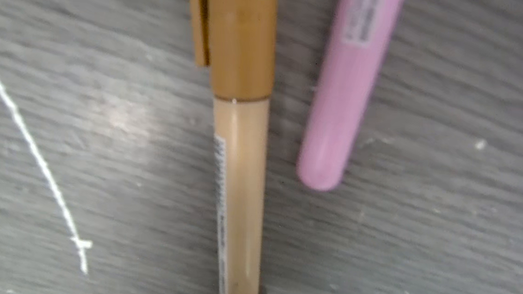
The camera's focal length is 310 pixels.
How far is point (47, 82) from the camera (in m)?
0.073
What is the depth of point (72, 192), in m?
0.083
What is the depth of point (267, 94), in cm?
6.2
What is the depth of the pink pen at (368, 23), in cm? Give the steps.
Physical size ≈ 1.1 cm
Opposite edges: (335, 14), (392, 30)
Size in pixels = √((392 − 335)² + (30 − 14)²) = 59 px
Distance = focal length × physical size ÷ size in pixels = 310 × 1.1 ÷ 59 = 5.8 cm
